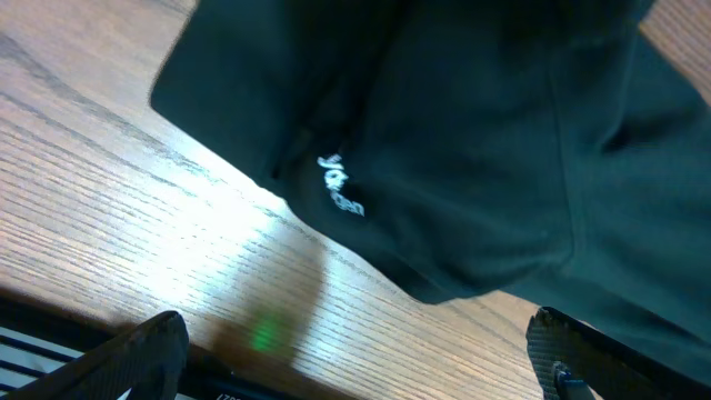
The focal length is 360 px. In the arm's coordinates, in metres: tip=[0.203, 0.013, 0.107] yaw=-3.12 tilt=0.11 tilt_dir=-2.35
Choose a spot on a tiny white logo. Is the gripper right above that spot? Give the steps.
Tiny white logo: at (334, 177)
Spot straight below the gripper: (340, 187)
Offset right in the picture: about -0.004 m
Offset up in the picture: about 0.006 m
Picture right, in the arm's axes = (cos(yaw), sin(yaw)) = (cos(-3.12), sin(-3.12)) = (-1.000, -0.022)
Picture up, in the arm's axes = (-sin(yaw), cos(yaw)) = (0.022, -1.000)
Move = offset right * picture right + offset up * picture up = -0.004 * (-1.000, -0.022) + 0.006 * (0.022, -1.000) = (0.004, -0.006) m
Goal = tip + move = (0.203, 0.013) + (0.004, -0.006) = (0.207, 0.007) m
Length of the move = sqrt(0.004^2 + (-0.006)^2) = 0.007 m
Lined up (within 0.02 m)? 0.007 < 0.02, so yes
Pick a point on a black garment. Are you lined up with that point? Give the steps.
Black garment: at (512, 122)
Spot straight below the gripper: (340, 187)
Offset right in the picture: about 0.093 m
Offset up in the picture: about 0.035 m
Picture right, in the arm's axes = (cos(yaw), sin(yaw)) = (cos(-3.12), sin(-3.12)) = (-1.000, -0.022)
Picture up, in the arm's axes = (-sin(yaw), cos(yaw)) = (0.022, -1.000)
Move = offset right * picture right + offset up * picture up = 0.093 * (-1.000, -0.022) + 0.035 * (0.022, -1.000) = (-0.092, -0.037) m
Goal = tip + move = (0.203, 0.013) + (-0.092, -0.037) = (0.111, -0.024) m
Length of the move = sqrt((-0.092)^2 + (-0.037)^2) = 0.099 m
Lined up (within 0.02 m)? 0.099 >= 0.02, so no
